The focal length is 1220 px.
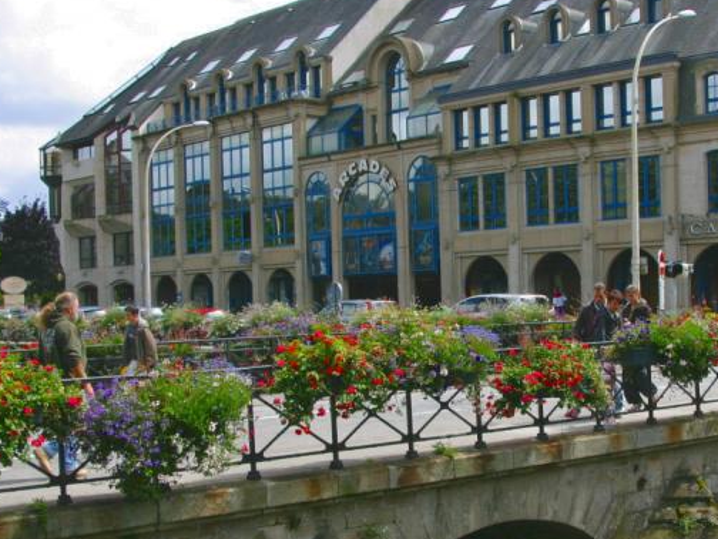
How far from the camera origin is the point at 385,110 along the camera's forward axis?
49.4 m

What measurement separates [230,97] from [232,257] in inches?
303

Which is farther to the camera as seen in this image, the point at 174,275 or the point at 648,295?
the point at 174,275

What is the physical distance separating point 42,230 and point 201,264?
18114 mm

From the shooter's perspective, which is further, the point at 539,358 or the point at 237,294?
the point at 237,294

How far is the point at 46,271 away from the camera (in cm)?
7142

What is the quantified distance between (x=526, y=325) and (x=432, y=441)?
9.06 meters

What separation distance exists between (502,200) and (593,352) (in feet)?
101

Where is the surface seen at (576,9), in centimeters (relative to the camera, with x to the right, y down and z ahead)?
(784, -938, 4394)

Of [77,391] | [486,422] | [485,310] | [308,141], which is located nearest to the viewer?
[77,391]

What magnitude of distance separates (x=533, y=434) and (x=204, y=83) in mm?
49927

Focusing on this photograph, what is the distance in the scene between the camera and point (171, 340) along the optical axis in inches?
866

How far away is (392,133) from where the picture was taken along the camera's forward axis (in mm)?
48799

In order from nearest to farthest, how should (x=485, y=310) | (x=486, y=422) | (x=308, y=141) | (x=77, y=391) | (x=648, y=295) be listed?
1. (x=77, y=391)
2. (x=486, y=422)
3. (x=485, y=310)
4. (x=648, y=295)
5. (x=308, y=141)

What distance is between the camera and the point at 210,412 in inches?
340

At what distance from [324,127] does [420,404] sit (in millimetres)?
37173

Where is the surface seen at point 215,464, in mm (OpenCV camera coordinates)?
(-1024, 1400, 8853)

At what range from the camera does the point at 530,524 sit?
38.9 feet

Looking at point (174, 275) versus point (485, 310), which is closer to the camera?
point (485, 310)

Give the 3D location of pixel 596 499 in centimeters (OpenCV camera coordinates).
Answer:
(230, 224, 1163)

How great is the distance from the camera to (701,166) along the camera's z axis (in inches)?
1433

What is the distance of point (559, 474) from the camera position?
1125cm

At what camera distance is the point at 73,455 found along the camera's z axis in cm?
864
